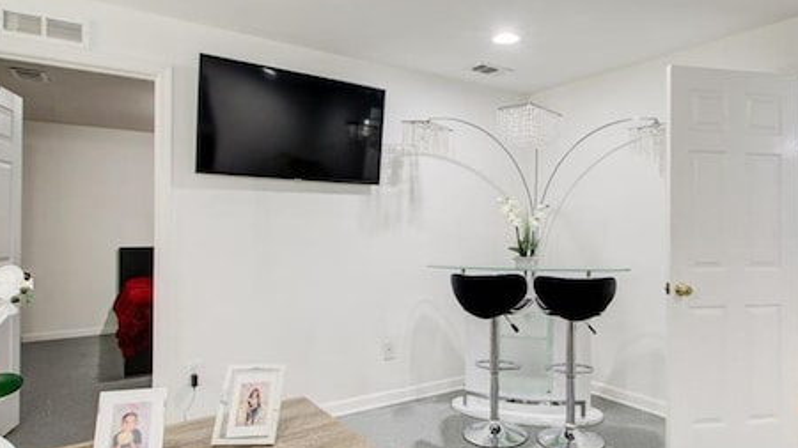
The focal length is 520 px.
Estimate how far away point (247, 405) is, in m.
1.629
